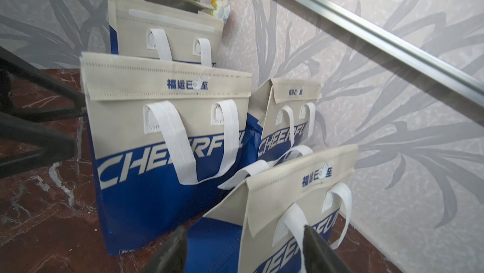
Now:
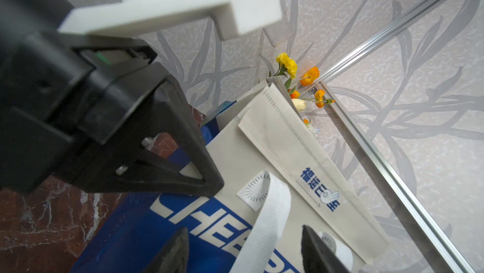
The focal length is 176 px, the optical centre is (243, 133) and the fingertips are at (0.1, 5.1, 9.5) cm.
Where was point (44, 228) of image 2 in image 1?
[28, 218]
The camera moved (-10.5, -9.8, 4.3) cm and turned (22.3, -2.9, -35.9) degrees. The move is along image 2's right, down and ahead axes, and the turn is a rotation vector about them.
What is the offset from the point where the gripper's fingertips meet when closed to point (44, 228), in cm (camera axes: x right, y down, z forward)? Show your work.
In image 1: (28, 218)
Lens distortion: small
Corrected for the turn = (28, 218) rotated by (-22.3, 2.9, 35.9) degrees = (-3, 141)
Disparity in y = 141 - 228 = -87 px
Pixels from centre = 141 - 133 = 8 px
Depth = (focal length × move down - pixels from centre × move ahead) / disparity = (176 × (-9.8) - 8 × 4.3) / (-87) = (-1724.8 - 34.4) / (-87) = -1759.2 / (-87) = 20.2 cm
Right of the camera ≈ -23.0 cm
Down from the camera ≈ 10.3 cm
From the fingertips = (right, down, depth) - fingertips = (-23.0, 10.3, 20.2) - (0.1, 5.1, 9.5) = (-23.1, 5.2, 10.7) cm
If I closed now, would that point be between the fingertips? no
